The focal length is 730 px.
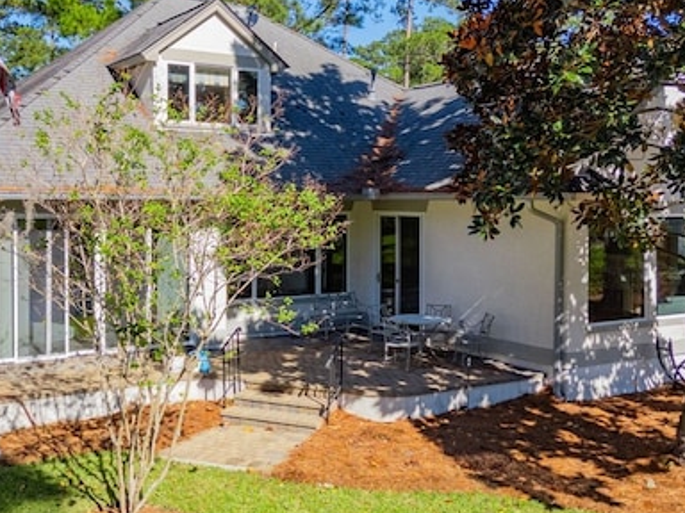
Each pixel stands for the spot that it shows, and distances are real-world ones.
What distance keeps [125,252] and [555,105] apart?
5.37 metres

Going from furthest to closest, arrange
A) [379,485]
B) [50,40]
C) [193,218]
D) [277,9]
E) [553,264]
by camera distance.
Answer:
[50,40]
[277,9]
[553,264]
[379,485]
[193,218]

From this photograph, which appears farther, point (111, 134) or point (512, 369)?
point (512, 369)

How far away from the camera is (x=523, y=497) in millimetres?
8427

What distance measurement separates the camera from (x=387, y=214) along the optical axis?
1631cm

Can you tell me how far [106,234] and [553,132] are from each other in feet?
17.3

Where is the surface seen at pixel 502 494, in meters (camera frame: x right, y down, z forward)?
(1.86, 2.78, 8.53)

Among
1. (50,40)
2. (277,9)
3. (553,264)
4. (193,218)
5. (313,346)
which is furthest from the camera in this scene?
(50,40)

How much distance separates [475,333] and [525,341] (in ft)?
3.82

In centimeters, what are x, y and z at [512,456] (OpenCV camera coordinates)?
(228, 270, 984)

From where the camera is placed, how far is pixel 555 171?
9252 mm

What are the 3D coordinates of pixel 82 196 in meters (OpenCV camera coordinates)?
(-2.66, -0.61, 7.32)

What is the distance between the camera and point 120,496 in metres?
7.20

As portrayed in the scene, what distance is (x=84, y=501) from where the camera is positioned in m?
7.97

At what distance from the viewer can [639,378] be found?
13.6 m

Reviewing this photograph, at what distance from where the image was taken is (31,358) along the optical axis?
1243 centimetres

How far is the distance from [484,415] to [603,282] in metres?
3.46

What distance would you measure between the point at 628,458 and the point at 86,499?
697 centimetres

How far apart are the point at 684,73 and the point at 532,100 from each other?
265 centimetres

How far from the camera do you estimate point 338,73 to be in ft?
68.8

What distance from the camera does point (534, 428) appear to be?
1111cm

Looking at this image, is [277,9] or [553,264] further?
[277,9]

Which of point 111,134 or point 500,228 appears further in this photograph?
point 500,228
